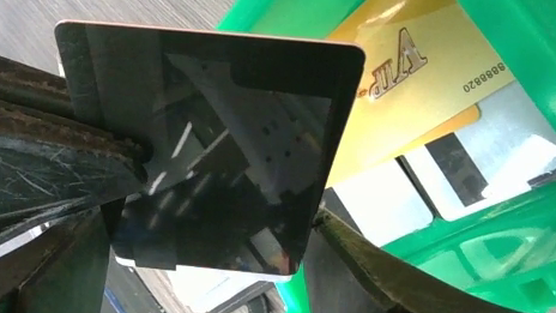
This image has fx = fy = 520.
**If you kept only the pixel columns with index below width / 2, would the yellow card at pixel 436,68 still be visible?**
No.

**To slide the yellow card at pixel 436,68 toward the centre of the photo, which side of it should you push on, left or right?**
Right.

